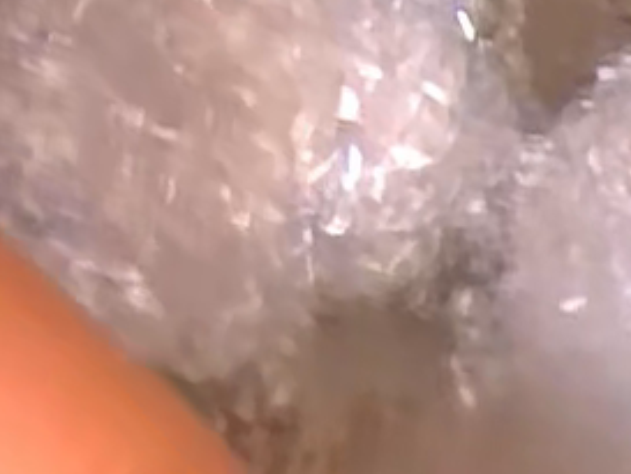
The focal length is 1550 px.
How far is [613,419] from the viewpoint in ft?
2.720

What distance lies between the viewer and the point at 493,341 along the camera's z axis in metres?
0.843

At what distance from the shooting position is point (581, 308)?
0.767 metres

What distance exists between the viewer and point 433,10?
2.832ft

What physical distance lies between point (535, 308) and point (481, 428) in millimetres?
95

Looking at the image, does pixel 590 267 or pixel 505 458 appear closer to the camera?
pixel 590 267

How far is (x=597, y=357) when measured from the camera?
0.808m

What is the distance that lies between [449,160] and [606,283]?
5.60 inches

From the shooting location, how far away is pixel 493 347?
2.772ft

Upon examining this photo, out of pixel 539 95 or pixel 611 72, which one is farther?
pixel 539 95

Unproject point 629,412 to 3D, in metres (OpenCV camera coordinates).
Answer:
(0.168, 0.094, 0.820)

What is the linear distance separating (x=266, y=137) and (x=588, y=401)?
0.733 ft

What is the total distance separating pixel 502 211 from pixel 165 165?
18.0 cm

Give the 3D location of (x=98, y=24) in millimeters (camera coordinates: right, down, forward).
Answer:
(-111, -109, 810)

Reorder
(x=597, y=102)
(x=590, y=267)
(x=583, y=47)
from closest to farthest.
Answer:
(x=590, y=267), (x=597, y=102), (x=583, y=47)

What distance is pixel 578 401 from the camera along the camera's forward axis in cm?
83.5

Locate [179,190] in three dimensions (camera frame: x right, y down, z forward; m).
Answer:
(-0.068, -0.023, 0.782)

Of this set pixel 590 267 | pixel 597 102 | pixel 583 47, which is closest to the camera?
pixel 590 267

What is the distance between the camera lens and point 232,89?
801 millimetres

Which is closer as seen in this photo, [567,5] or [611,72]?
[611,72]

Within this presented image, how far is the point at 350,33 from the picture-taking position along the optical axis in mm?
821

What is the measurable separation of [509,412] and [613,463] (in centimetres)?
6.5

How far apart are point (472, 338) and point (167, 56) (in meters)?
0.229
